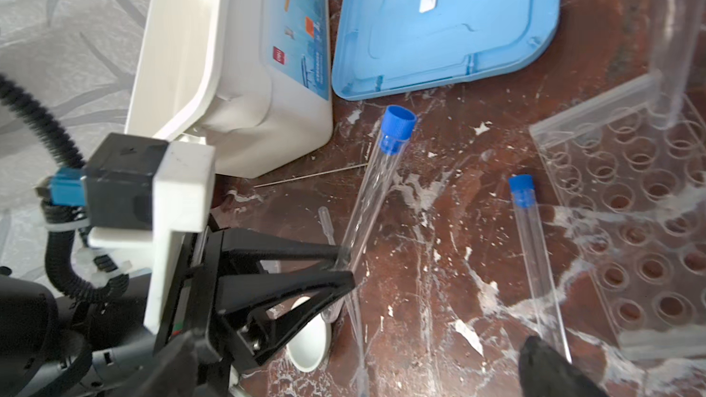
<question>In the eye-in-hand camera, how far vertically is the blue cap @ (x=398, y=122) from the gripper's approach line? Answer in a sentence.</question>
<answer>You need 0.036 m up.</answer>
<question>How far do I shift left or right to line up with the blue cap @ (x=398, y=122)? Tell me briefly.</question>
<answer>Should be 0.023 m to the right.</answer>
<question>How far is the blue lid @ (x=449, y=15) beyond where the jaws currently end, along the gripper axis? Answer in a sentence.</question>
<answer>That'd be 0.288 m.</answer>
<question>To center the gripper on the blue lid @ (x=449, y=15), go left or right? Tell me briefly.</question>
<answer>Right, no doubt.</answer>
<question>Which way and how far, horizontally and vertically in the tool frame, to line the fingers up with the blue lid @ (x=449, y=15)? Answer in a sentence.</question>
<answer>The gripper should go 0.100 m to the right and 0.068 m up.</answer>
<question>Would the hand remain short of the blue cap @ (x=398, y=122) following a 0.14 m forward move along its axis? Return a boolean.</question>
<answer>false</answer>
